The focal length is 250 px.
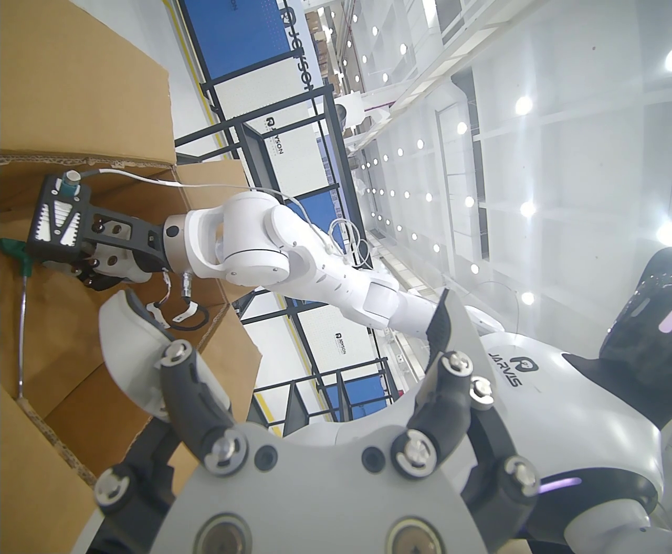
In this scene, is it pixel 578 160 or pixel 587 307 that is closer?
pixel 578 160

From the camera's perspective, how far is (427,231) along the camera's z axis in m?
6.315

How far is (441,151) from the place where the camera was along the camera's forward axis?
16.855ft

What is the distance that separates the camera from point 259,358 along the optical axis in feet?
1.521

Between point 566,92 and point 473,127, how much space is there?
156.2 cm

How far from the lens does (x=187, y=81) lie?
2.204 metres

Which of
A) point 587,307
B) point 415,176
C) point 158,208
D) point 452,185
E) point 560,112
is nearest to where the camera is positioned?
point 158,208

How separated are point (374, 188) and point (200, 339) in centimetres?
721.1

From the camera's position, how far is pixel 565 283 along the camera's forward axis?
12.803 ft

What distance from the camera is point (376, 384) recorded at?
357.8cm

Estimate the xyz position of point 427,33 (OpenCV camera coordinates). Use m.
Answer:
(1.753, -4.101, 3.869)

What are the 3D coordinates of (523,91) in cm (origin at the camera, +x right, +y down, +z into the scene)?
(304.7, -286.8, 349.2)

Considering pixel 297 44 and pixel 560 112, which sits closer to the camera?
pixel 297 44

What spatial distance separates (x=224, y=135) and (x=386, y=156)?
5.063 metres

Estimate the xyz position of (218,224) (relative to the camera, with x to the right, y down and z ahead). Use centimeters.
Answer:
(-12.2, -6.8, 29.8)

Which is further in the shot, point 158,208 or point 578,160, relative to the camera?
point 578,160

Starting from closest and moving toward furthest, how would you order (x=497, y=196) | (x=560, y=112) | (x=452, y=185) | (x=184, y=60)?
(x=184, y=60) → (x=560, y=112) → (x=497, y=196) → (x=452, y=185)

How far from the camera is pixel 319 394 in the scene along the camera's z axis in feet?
12.027

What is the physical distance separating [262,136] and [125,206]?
97.8 cm

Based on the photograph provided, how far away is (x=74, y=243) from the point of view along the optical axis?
0.620 ft

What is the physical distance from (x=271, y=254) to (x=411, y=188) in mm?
6872

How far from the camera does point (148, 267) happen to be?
280 mm

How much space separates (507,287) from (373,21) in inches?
229.80
